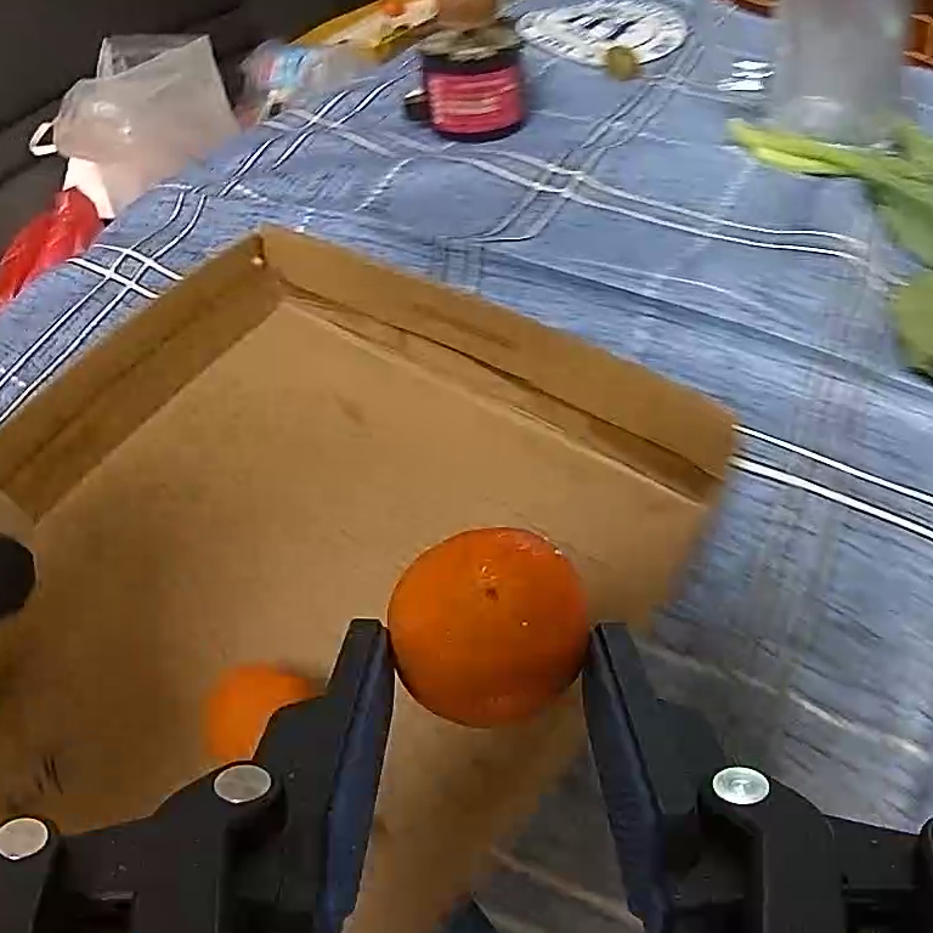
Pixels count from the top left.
How broad is the orange? -> 0.030 m
What's the z-distance of the orange from the camera? -> 0.106 m
